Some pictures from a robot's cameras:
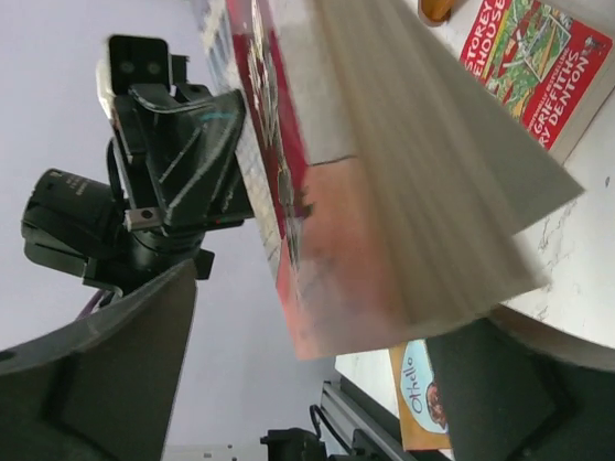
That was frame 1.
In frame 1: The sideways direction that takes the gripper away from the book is left.
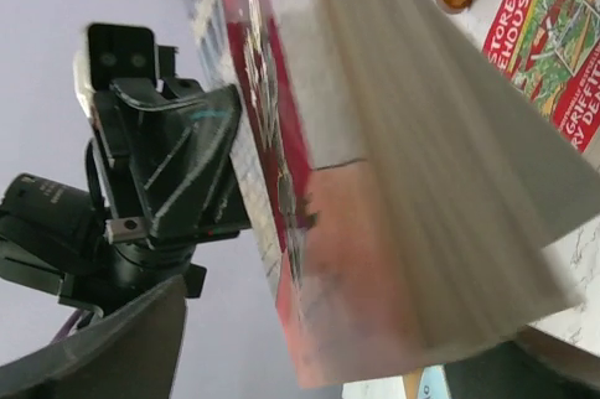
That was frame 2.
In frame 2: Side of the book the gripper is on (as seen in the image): left
